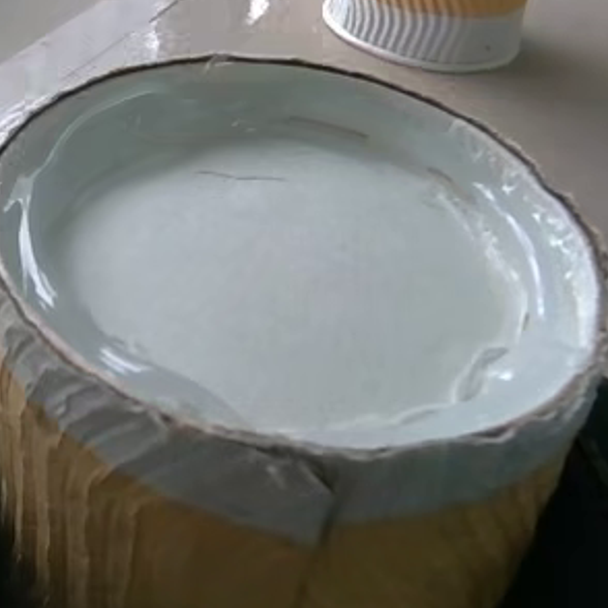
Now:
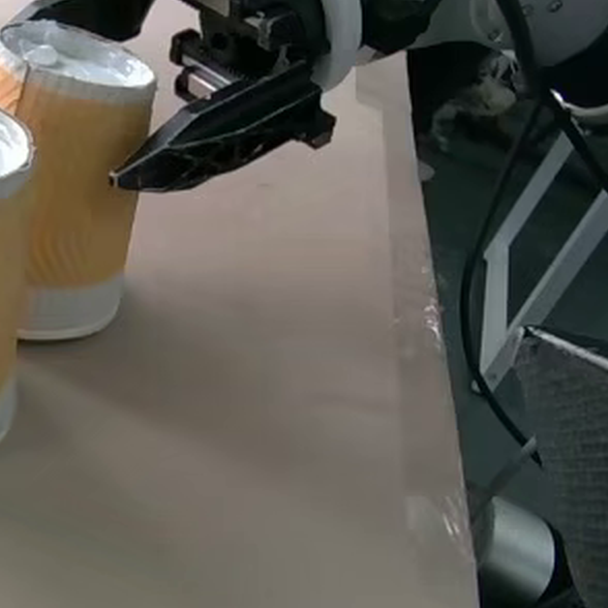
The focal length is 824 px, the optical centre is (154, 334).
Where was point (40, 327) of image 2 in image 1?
out of view
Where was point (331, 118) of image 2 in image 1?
out of view
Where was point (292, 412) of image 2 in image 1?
out of view
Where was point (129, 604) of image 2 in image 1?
out of view
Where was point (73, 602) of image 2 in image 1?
out of view
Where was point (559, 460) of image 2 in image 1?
on the gripper
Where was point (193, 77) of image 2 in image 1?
out of view
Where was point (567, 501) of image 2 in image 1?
on the gripper
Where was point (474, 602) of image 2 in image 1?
out of view
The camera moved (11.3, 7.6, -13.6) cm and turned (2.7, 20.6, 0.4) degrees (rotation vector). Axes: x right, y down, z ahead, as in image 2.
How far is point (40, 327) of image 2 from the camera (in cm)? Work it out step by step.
Same point in image 1: out of view, so can't triangulate
Depth by eye ≈ 26.9 cm
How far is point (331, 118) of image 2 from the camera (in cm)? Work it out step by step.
Same point in image 1: out of view, so can't triangulate
Depth by eye ≈ 29.0 cm
